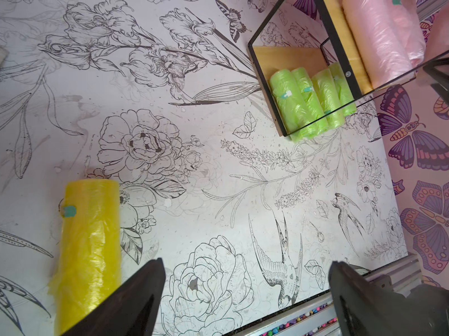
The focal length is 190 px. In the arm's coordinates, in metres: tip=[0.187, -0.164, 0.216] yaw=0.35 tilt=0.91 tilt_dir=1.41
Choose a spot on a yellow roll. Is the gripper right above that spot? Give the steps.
Yellow roll: pixel (86, 279)
Where the gripper would land: (170, 242)
Error right in the picture ≈ -0.081 m
Error up in the picture ≈ -0.025 m
Picture right, in the arm's axes = (cos(yaw), sin(yaw)) = (cos(0.35), sin(0.35)) = (0.939, 0.343)
Picture up, in the arm's axes = (-sin(yaw), cos(yaw)) = (-0.343, 0.939)
Move = error right × picture right + error up × picture up = -0.081 × (0.939, 0.343) + (-0.025) × (-0.343, 0.939) = (-0.067, -0.051) m
New position = tip + move = (0.187, -0.164) + (-0.067, -0.051) = (0.120, -0.215) m
Distance to move = √((-0.067)² + (-0.051)²) = 0.084 m
Lined up (within 0.02 m)? 0.084 ≥ 0.02, so no
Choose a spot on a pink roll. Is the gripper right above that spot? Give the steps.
Pink roll: pixel (387, 62)
Where the gripper would land: (170, 242)
Error right in the picture ≈ 0.222 m
Error up in the picture ≈ 0.224 m
Picture right, in the arm's axes = (cos(yaw), sin(yaw)) = (cos(0.35), sin(0.35)) = (0.939, 0.343)
Picture up, in the arm's axes = (-sin(yaw), cos(yaw)) = (-0.343, 0.939)
Move = error right × picture right + error up × picture up = 0.222 × (0.939, 0.343) + 0.224 × (-0.343, 0.939) = (0.132, 0.286) m
New position = tip + move = (0.187, -0.164) + (0.132, 0.286) = (0.319, 0.122) m
Distance to move = √(0.132² + 0.286²) = 0.315 m
Lined up (within 0.02 m)? 0.315 ≥ 0.02, so no
